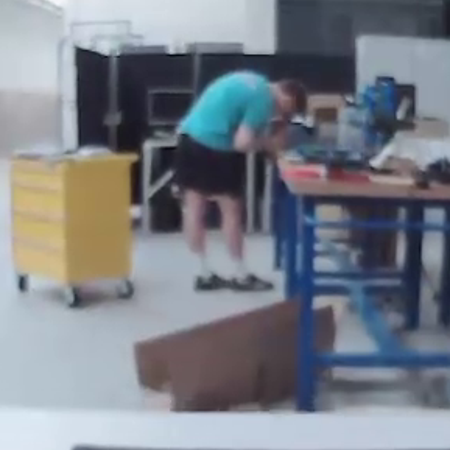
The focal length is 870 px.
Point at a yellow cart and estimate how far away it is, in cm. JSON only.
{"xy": [70, 200], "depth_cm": 465.5}
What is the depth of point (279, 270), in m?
5.702
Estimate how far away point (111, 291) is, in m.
5.148
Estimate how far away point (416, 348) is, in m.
3.883
